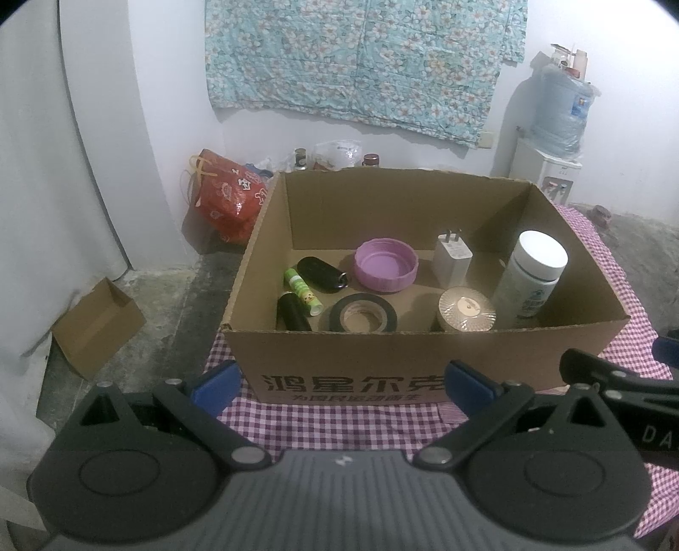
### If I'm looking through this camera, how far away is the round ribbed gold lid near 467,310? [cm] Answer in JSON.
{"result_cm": 35.1}

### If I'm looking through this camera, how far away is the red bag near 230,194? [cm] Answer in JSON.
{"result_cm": 100.1}

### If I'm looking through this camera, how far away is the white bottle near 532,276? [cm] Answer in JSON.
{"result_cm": 30.6}

